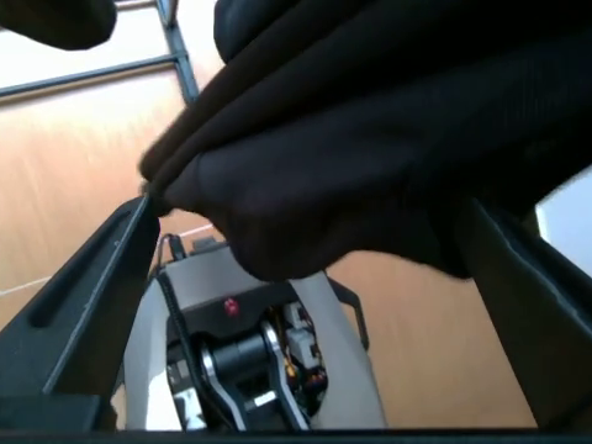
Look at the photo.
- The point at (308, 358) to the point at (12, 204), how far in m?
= 0.81
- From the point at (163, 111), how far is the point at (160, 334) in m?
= 0.58
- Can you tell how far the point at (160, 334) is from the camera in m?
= 0.81
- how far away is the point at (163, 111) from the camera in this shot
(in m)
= 1.04
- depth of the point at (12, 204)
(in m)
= 0.92
